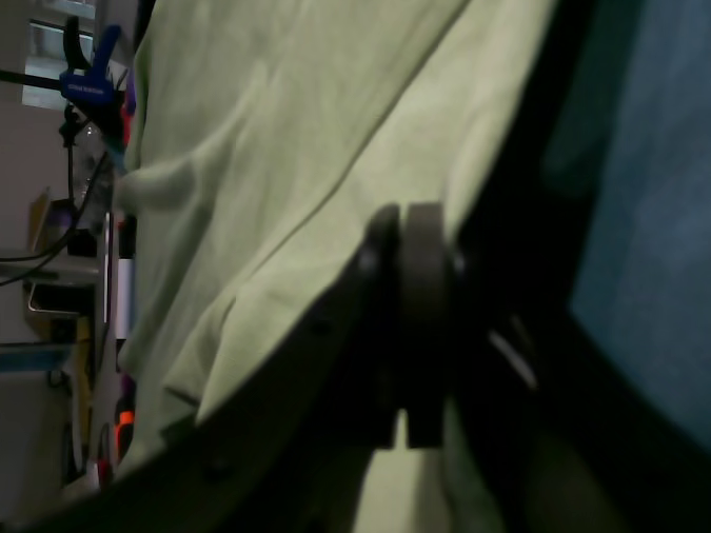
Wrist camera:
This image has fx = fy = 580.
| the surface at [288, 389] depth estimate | 7.3 cm. |
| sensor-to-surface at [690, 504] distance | 5.1 cm. |
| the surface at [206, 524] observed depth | 5.4 cm. |
